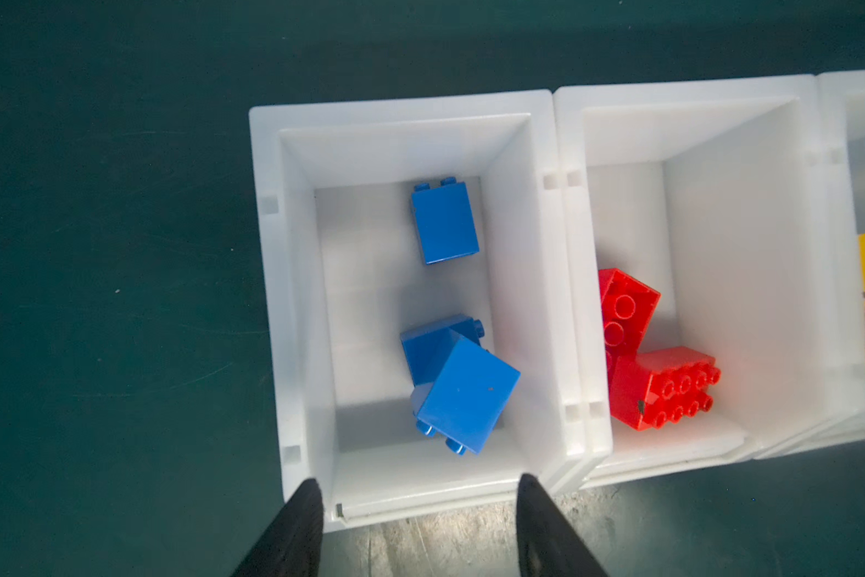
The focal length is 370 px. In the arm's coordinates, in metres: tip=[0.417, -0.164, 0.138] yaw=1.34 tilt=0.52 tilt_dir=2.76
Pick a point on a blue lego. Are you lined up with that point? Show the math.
Blue lego: at (441, 204)
Where the gripper would land: (397, 370)
Error right in the picture ~ 0.024 m
Error up in the picture ~ 0.090 m
Picture right, in the arm's axes = (cos(yaw), sin(yaw)) = (cos(1.34), sin(1.34)) = (0.229, 0.973)
Picture up, in the arm's axes = (-sin(yaw), cos(yaw)) = (-0.973, 0.229)
Move = error right * picture right + error up * picture up = 0.024 * (0.229, 0.973) + 0.090 * (-0.973, 0.229) = (-0.082, 0.044) m
Target = tip + move = (0.417, -0.164) + (-0.082, 0.044) = (0.335, -0.120) m
Distance to move = sqrt((-0.082)**2 + 0.044**2) = 0.093 m
Lined up (within 0.02 m)? 0.093 >= 0.02, so no
